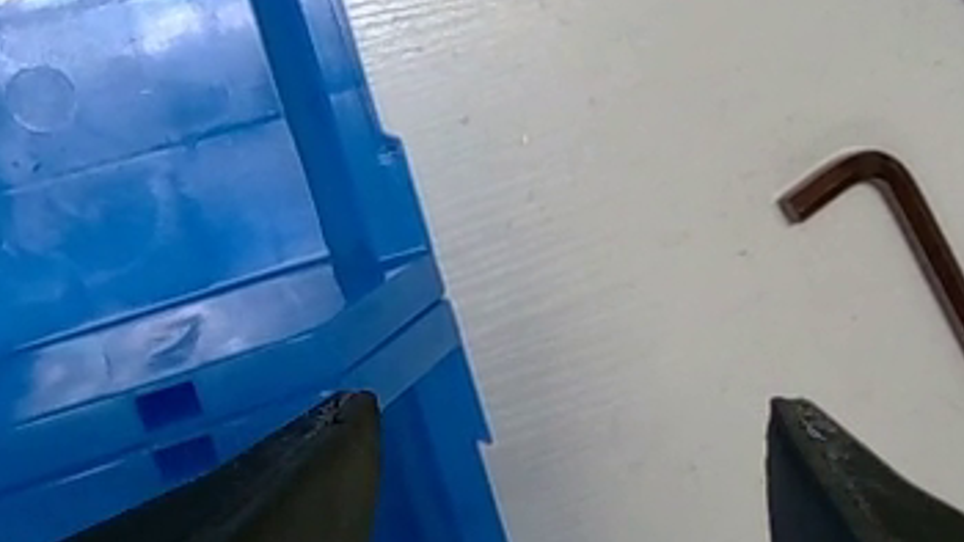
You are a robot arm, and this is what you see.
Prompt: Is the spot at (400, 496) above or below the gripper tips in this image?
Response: below

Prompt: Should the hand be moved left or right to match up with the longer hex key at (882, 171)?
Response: right

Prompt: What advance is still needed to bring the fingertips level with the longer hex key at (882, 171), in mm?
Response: 191

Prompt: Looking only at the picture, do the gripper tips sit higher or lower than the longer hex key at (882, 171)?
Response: lower

